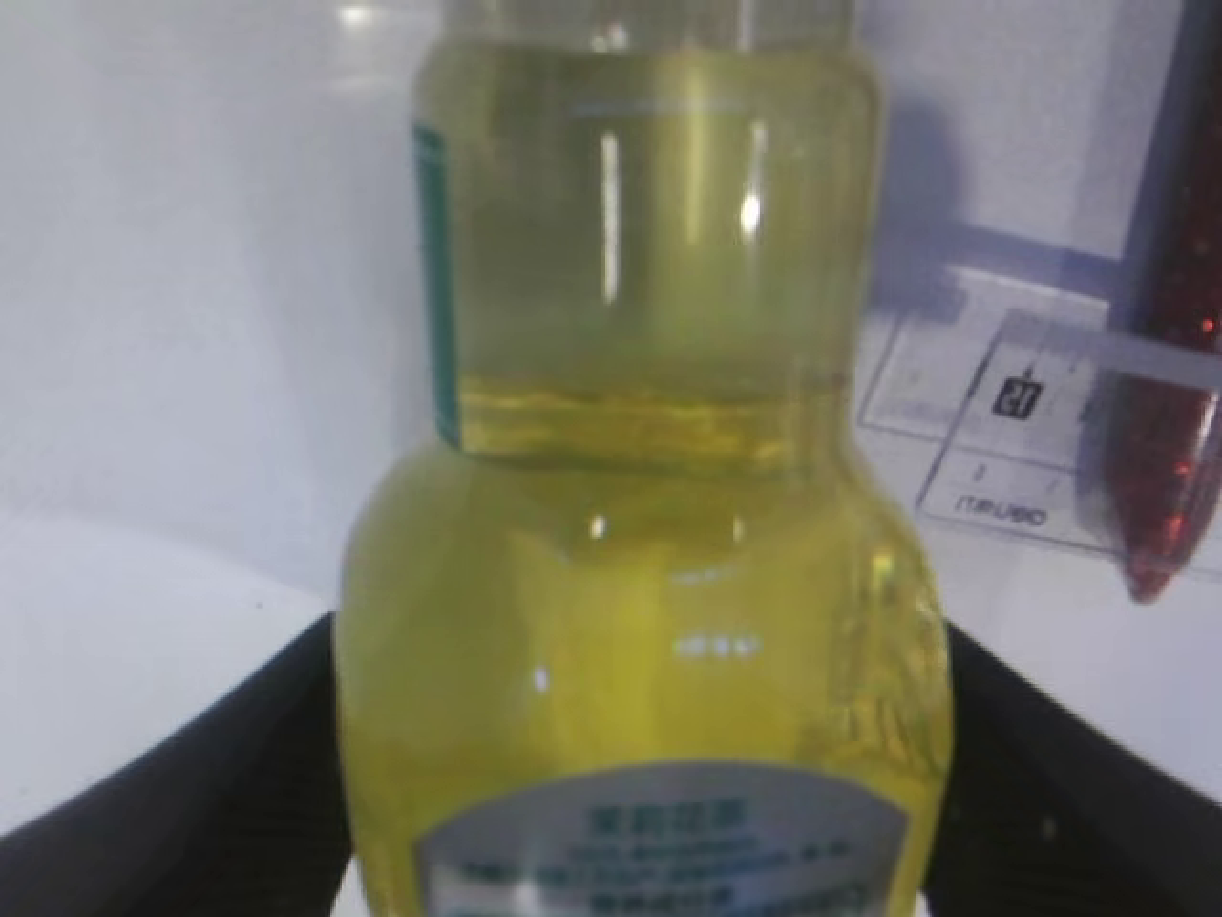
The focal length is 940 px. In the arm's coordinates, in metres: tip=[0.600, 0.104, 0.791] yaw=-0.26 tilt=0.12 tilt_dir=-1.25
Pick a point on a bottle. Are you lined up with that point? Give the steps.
Bottle: pixel (604, 725)
Going straight down, the gripper lands at: (617, 560)
Gap right in the picture ≈ -0.005 m
Gap up in the picture ≈ 0.023 m (as if seen from straight overhead; perspective puts the point's pixel below the landing spot)
Picture right, in the arm's axes = (cos(yaw), sin(yaw)) = (cos(-0.26), sin(-0.26)) = (0.966, -0.257)
Picture up, in the arm's axes = (-sin(yaw), cos(yaw)) = (0.257, 0.966)
Move = gap right * picture right + gap up * picture up = -0.005 * (0.966, -0.257) + 0.023 * (0.257, 0.966) = (0.001, 0.024) m
New position = tip + move = (0.600, 0.104) + (0.001, 0.024) = (0.601, 0.128) m
Length of the move = sqrt(0.001^2 + 0.024^2) = 0.024 m
Lined up (within 0.02 m)? 0.024 >= 0.02, so no
